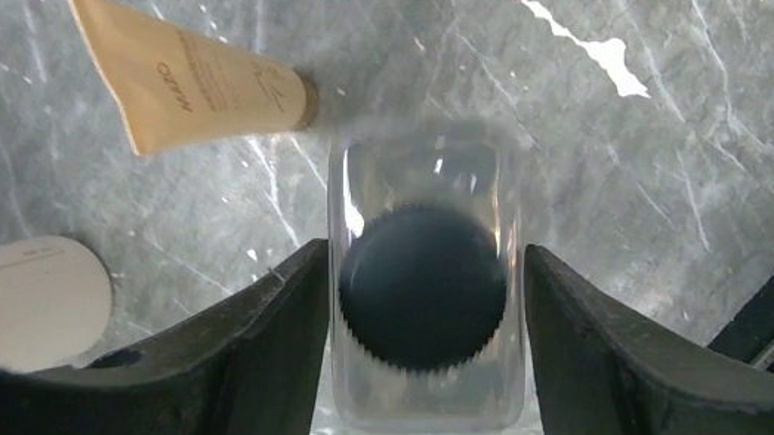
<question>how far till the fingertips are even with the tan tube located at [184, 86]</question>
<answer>6.6cm</answer>
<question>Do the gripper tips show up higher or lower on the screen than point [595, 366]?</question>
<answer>higher</answer>
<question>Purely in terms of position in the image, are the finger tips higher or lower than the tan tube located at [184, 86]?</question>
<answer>lower</answer>
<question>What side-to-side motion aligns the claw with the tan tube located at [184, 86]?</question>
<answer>left: 8.5cm</answer>
